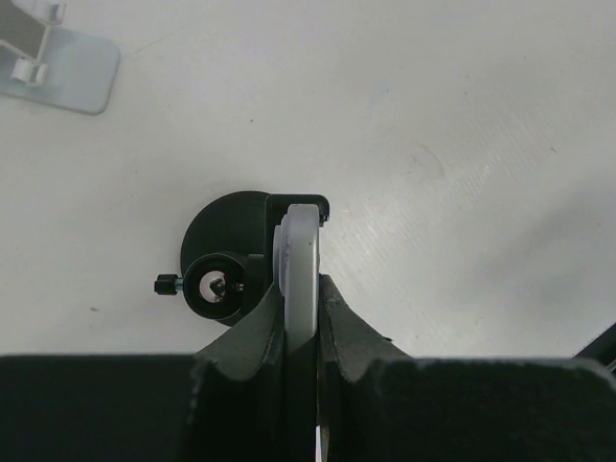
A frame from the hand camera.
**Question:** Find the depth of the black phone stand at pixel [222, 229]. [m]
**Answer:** 0.338

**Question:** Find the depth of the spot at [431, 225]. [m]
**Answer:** 0.369

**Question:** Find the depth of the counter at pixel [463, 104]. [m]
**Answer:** 0.386

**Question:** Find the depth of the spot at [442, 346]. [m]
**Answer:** 0.357

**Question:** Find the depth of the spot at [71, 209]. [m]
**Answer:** 0.335

